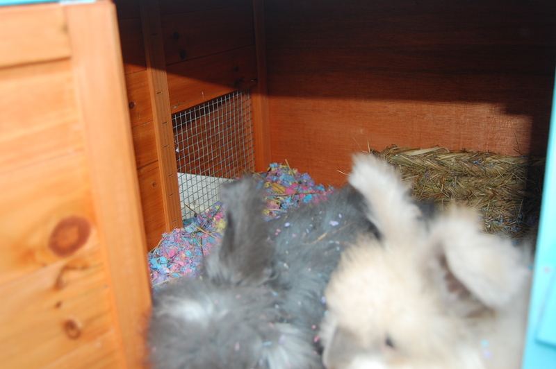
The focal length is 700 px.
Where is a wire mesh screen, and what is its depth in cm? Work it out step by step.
Position in the image: (212, 148)
Opposite edges: (185, 218), (234, 91)
Span in pixels = √((234 − 185)² + (218 − 91)²) = 136 px
True span ≈ 21.0 cm
Depth = focal length × true span / span in pixels = 700 × 21.0 / 136 = 108.1 cm
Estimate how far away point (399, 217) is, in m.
0.638
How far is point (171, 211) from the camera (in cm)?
96.6
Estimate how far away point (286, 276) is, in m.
0.672
